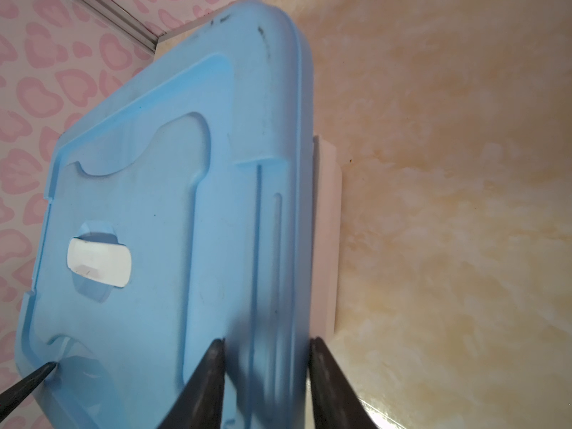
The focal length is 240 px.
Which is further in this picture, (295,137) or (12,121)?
(12,121)

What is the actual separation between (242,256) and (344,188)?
18.8cm

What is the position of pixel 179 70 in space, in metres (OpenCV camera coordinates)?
(-0.058, -0.073, 0.125)

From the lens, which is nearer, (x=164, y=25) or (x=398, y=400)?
(x=398, y=400)

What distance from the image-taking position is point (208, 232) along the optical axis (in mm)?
112

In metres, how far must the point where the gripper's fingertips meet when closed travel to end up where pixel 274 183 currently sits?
0.062

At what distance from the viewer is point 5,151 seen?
43.5 cm

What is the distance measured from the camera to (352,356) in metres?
0.239

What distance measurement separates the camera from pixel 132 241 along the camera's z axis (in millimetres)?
144

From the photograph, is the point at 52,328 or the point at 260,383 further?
the point at 52,328

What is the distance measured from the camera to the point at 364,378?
0.759ft

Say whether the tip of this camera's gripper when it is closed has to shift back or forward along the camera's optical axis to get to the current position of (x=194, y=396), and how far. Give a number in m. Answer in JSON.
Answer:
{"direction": "back", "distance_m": 0.030}

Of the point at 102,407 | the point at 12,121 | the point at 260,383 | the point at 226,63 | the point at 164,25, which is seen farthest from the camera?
the point at 164,25

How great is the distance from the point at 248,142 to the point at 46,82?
0.657 metres

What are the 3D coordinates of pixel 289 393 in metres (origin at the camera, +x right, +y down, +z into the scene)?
(0.001, 0.056, 0.081)

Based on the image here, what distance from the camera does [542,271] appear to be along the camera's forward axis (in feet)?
0.595

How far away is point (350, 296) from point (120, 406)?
20.0 cm

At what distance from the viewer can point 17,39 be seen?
42.1cm

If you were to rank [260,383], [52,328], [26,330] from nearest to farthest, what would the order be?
[260,383]
[52,328]
[26,330]

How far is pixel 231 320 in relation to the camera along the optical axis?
0.096m

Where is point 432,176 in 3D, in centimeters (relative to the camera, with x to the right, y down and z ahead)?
(12.7, -3.1, 22.4)

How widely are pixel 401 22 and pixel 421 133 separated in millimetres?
118

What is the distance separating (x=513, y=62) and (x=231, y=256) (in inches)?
10.28

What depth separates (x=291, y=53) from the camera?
0.311 ft

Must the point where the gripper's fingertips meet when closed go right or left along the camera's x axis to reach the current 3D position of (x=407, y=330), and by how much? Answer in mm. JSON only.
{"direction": "right", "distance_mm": 113}

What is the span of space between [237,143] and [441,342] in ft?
0.712

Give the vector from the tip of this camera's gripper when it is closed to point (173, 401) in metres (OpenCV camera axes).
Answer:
(-0.046, 0.035, 0.019)
